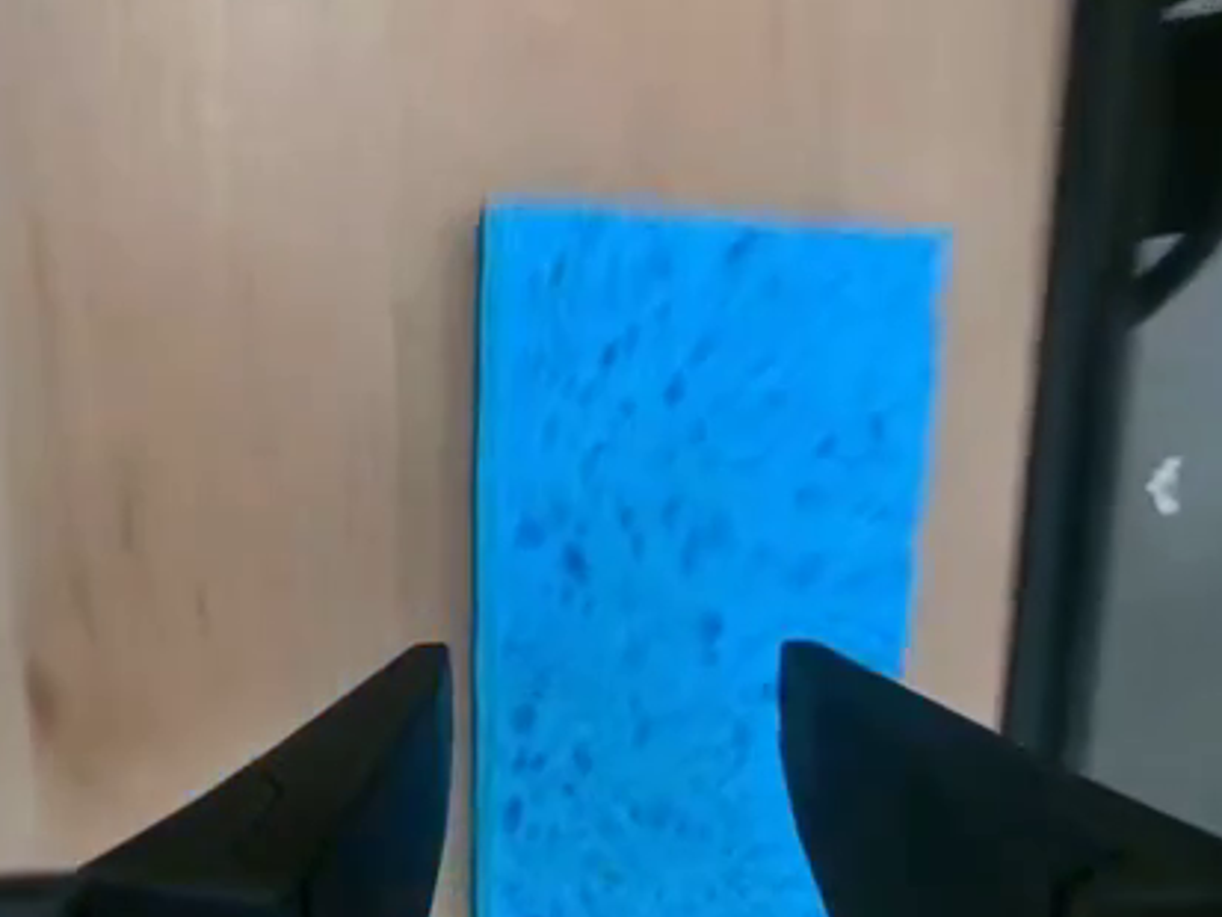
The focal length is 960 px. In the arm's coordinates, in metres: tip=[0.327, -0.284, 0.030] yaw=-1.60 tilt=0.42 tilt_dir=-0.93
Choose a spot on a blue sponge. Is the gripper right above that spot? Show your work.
Blue sponge: pixel (708, 344)
Going straight down, the gripper lands at: (566, 661)
Error right in the image ≈ 0.019 m
Error up in the image ≈ 0.041 m
Image right, in the arm's axes = (cos(yaw), sin(yaw)) = (cos(-1.60), sin(-1.60)) = (-0.029, -1.000)
Image up, in the arm's axes = (-sin(yaw), cos(yaw)) = (1.000, -0.029)
Move = error right × image right + error up × image up = 0.019 × (-0.029, -1.000) + 0.041 × (1.000, -0.029) = (0.040, -0.020) m
Goal = tip + move = (0.327, -0.284) + (0.040, -0.020) = (0.367, -0.304) m
Distance to move = √(0.040² + (-0.020)²) = 0.045 m
Lined up (within 0.02 m)? 0.045 ≥ 0.02, so no
